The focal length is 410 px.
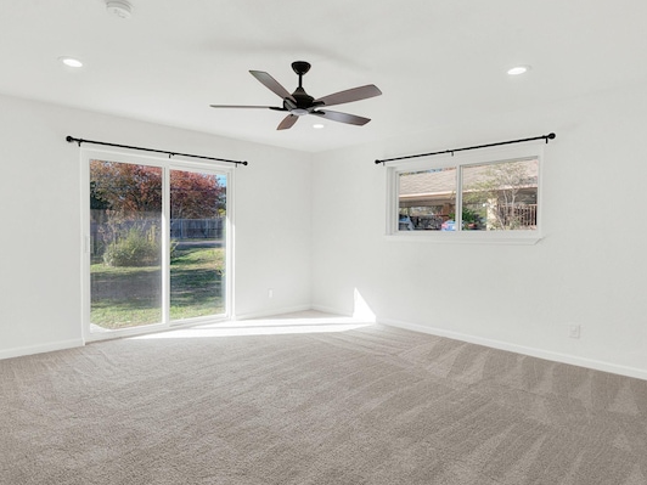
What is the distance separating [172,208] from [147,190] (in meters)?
0.36

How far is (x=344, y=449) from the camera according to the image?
2281 millimetres

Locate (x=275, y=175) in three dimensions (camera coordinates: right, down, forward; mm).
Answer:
(-698, -961, 5866)

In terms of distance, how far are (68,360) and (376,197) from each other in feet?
12.9

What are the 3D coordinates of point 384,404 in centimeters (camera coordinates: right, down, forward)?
(43, 113, 289)

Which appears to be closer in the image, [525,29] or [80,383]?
[525,29]

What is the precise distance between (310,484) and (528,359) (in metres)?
2.85

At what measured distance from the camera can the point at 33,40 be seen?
8.43ft

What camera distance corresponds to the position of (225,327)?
197 inches

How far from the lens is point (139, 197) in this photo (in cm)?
457

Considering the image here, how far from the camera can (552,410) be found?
2858 mm

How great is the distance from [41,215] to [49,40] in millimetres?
1899

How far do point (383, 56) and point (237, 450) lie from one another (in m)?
2.68

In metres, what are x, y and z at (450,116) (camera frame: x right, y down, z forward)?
(1.33, -1.33, 4.37)

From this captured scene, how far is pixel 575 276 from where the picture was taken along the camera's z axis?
3857mm

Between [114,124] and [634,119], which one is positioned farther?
[114,124]

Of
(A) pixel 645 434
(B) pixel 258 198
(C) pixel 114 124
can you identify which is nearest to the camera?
(A) pixel 645 434

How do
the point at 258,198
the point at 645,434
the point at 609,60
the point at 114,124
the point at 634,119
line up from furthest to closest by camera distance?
the point at 258,198 > the point at 114,124 > the point at 634,119 > the point at 609,60 > the point at 645,434

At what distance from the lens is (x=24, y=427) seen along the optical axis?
241 cm

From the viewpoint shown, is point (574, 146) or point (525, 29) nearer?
point (525, 29)

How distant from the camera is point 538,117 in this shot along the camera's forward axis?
4058 millimetres

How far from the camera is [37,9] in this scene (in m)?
2.21

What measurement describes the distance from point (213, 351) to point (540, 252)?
334 centimetres
